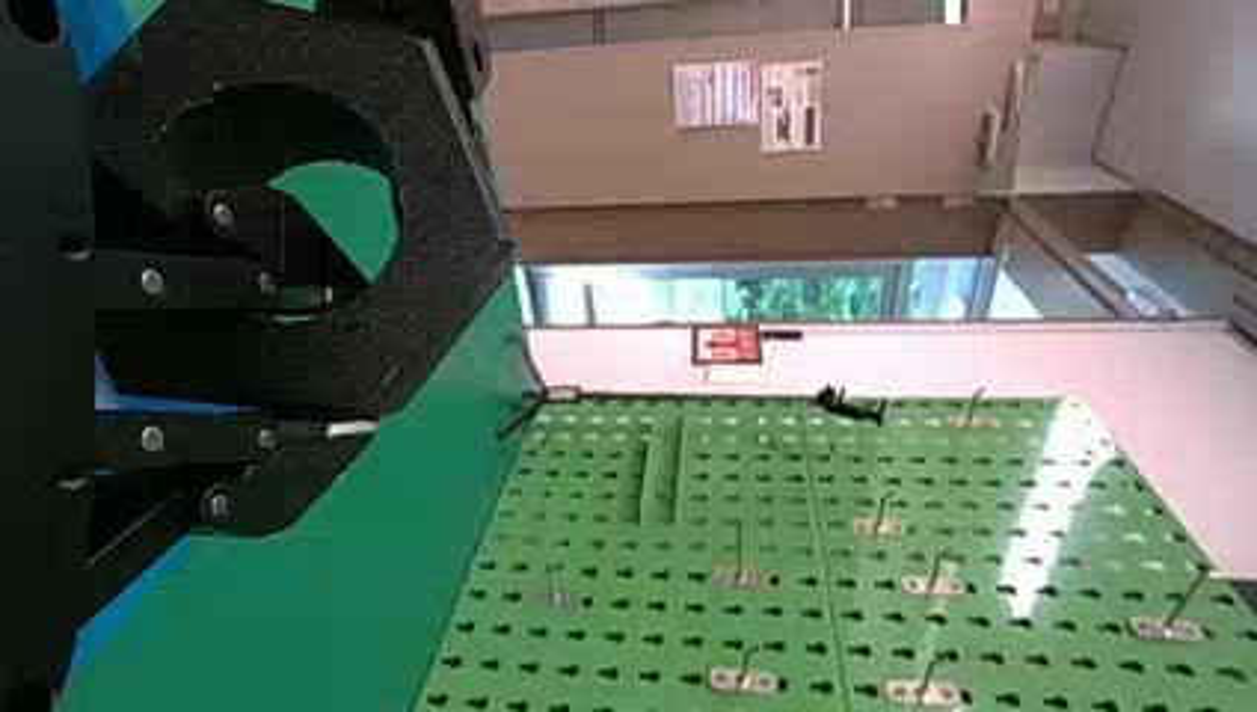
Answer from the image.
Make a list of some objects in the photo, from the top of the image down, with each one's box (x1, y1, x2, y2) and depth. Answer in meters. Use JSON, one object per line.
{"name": "white paper sheet", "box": [762, 59, 824, 154], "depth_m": 2.421}
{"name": "white paper sheet", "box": [673, 62, 759, 128], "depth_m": 2.428}
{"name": "red sign", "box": [694, 326, 762, 365], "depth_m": 1.617}
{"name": "black hook", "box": [815, 386, 886, 427], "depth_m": 1.002}
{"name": "green pegboard", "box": [418, 398, 1257, 712], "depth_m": 0.905}
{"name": "metal pegboard hook", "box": [851, 492, 904, 537], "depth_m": 0.918}
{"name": "metal pegboard hook", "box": [712, 519, 771, 590], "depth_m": 0.865}
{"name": "metal pegboard hook", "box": [901, 549, 966, 599], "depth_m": 0.823}
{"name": "metal pegboard hook", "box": [1130, 564, 1213, 644], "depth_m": 0.748}
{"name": "metal pegboard hook", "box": [537, 564, 578, 611], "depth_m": 0.857}
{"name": "metal pegboard hook", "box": [709, 647, 780, 697], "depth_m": 0.736}

